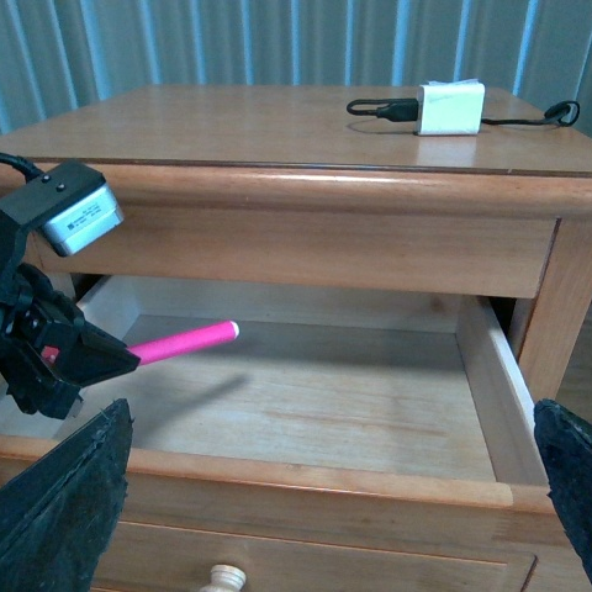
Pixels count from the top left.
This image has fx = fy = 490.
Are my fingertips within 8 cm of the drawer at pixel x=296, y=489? Nope.
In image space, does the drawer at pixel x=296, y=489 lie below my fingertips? Yep.
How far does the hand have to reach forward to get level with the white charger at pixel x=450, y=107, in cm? 31.0 cm.
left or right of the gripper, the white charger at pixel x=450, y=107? Right.
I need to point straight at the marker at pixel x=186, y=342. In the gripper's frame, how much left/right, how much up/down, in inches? 2.9 in left, 4.7 in down.
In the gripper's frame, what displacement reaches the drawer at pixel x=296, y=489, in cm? 0.3 cm left, 11.2 cm down, 7.2 cm forward.
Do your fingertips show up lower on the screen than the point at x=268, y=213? Yep.
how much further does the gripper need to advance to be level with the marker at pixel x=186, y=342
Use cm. 19.5 cm.
